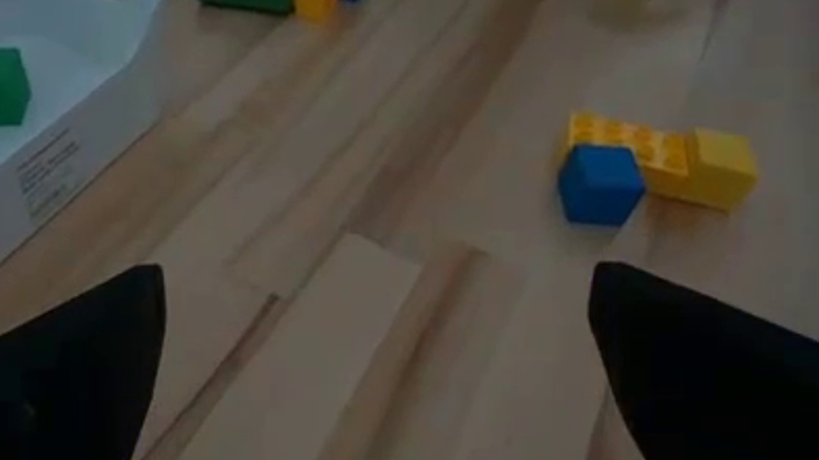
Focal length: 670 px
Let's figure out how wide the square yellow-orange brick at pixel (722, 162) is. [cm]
Approx. 3.5 cm
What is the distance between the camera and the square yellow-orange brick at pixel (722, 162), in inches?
Approx. 13.6 in
